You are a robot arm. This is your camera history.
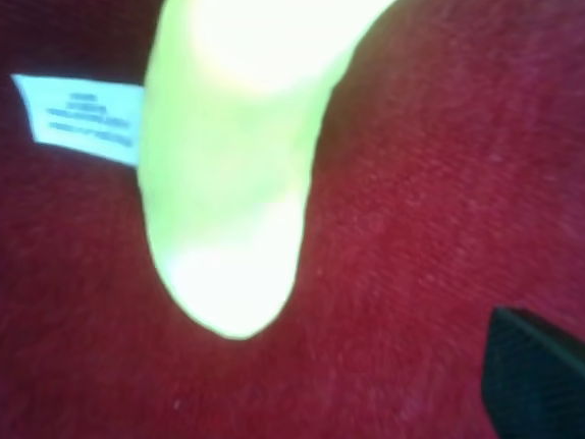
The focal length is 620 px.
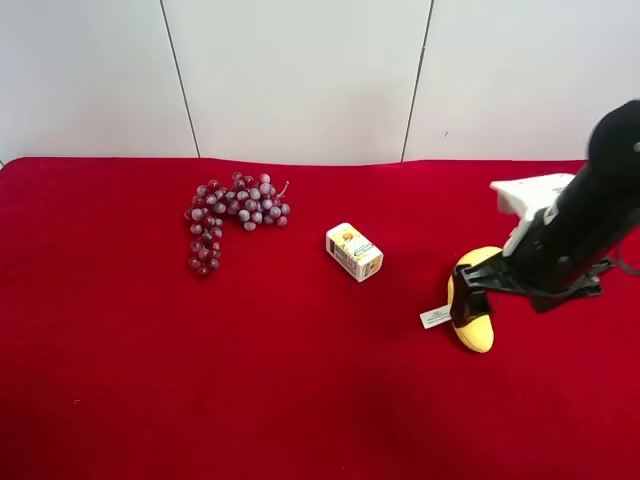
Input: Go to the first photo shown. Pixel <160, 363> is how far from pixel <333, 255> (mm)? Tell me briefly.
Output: A straight line from pixel <333, 255> to pixel <160, 363> would be 65mm long.
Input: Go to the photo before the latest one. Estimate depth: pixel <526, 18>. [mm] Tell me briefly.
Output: The estimated depth of pixel <526, 18> from the camera is 172mm.
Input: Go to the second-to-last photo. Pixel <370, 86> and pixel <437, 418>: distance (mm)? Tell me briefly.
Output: Pixel <370, 86> and pixel <437, 418> are 108mm apart.
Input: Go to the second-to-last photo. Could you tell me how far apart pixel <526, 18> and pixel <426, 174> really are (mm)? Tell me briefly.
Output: The distance separating pixel <526, 18> and pixel <426, 174> is roughly 49mm.
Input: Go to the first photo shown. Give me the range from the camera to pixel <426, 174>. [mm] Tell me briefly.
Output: Relative to the camera, pixel <426, 174> sits at a depth of 183mm.
